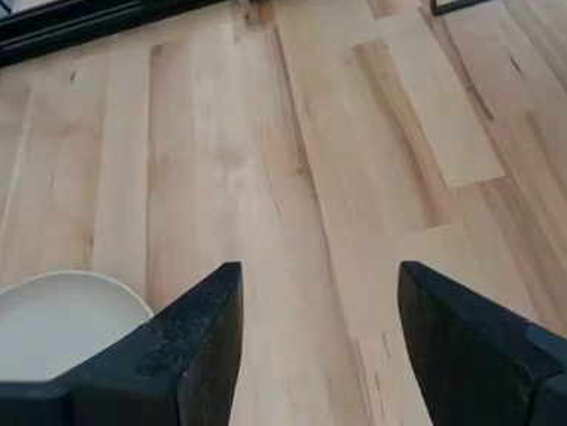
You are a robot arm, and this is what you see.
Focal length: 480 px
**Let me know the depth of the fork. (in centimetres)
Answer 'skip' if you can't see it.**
skip

